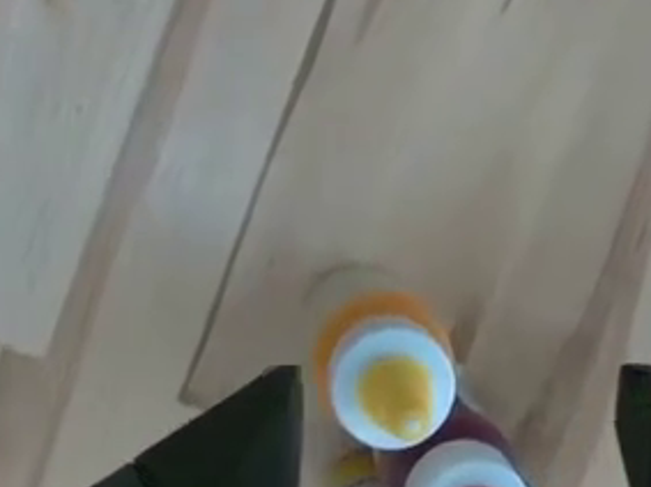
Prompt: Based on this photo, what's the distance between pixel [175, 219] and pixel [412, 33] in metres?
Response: 0.098 metres

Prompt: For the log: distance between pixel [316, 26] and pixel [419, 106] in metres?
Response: 0.042 metres

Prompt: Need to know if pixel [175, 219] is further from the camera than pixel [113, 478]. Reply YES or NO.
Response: YES

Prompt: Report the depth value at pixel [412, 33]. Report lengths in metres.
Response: 0.249 metres

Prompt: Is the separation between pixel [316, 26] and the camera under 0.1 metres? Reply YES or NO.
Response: NO

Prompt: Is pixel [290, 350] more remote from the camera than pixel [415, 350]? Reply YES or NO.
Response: YES

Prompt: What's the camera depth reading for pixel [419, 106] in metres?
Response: 0.250 metres

